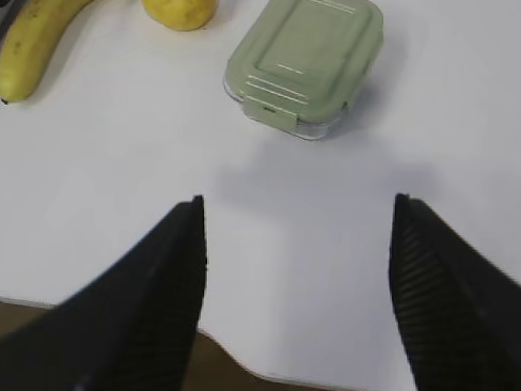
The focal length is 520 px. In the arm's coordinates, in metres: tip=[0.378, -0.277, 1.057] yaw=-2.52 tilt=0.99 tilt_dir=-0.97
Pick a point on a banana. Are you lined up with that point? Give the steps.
Banana: pixel (30, 42)
Going straight down, the gripper lands at: (279, 380)
Gap right in the picture ≈ -0.217 m
Gap up in the picture ≈ 0.270 m
Picture right, in the arm's axes = (cos(yaw), sin(yaw)) = (cos(-2.52), sin(-2.52)) = (-0.813, -0.582)
Picture up, in the arm's axes = (-sin(yaw), cos(yaw)) = (0.582, -0.813)
Move = gap right × picture right + gap up × picture up = -0.217 × (-0.813, -0.582) + 0.270 × (0.582, -0.813) = (0.334, -0.093) m
New position = tip + move = (0.378, -0.277) + (0.334, -0.093) = (0.712, -0.370) m
Distance to move = √(0.334² + (-0.093)²) = 0.347 m
Lined up (within 0.02 m)? 0.347 ≥ 0.02, so no
